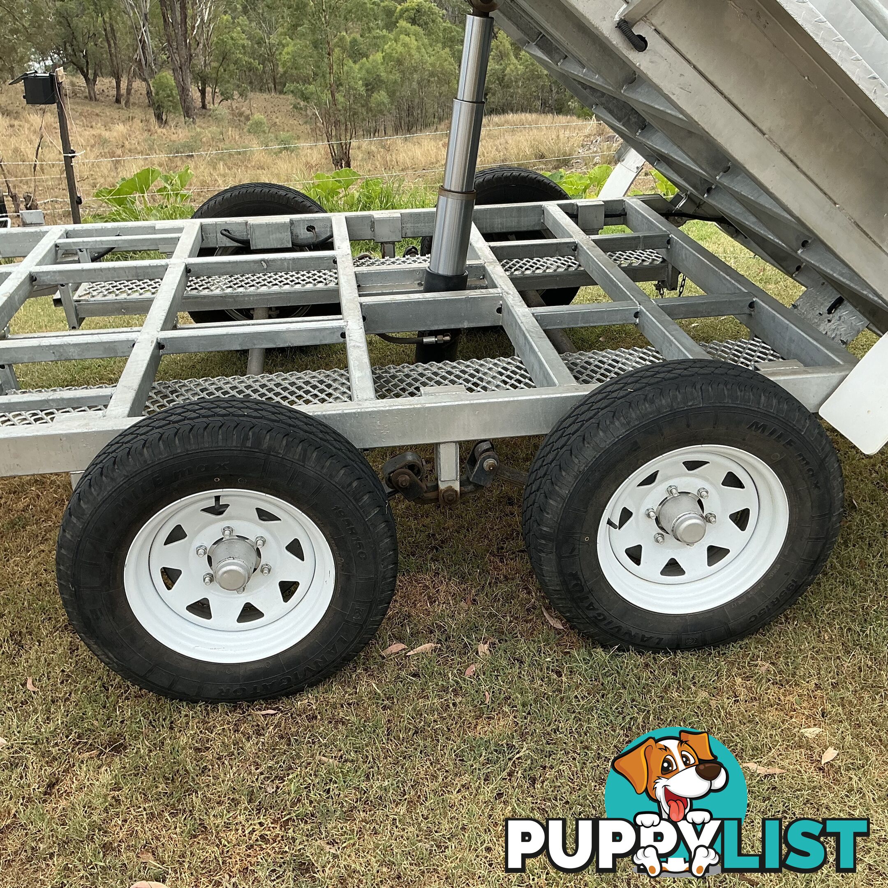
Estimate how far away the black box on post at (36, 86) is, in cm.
646.5
